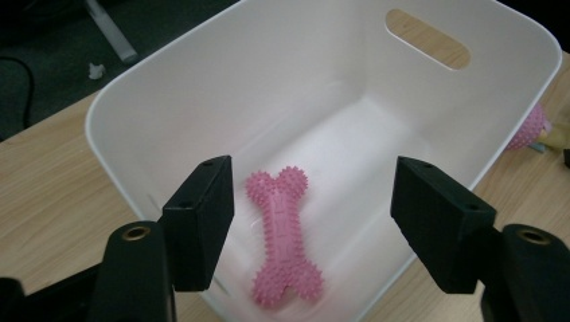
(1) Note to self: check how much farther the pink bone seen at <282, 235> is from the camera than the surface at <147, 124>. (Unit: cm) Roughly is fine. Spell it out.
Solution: four centimetres
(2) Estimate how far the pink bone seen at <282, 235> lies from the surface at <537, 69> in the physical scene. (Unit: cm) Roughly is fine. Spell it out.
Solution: twenty-one centimetres
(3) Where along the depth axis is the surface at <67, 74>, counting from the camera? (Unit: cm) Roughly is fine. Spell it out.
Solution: one hundred twenty-six centimetres
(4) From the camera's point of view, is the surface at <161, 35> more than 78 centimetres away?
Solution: yes
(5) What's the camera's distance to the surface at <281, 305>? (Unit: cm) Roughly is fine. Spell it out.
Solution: twenty-four centimetres
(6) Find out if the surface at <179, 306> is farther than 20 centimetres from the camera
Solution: yes
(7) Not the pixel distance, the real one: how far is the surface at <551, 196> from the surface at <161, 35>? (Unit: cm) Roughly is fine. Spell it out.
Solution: one hundred fifty-one centimetres
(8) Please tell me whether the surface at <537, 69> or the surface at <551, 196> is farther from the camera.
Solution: the surface at <551, 196>
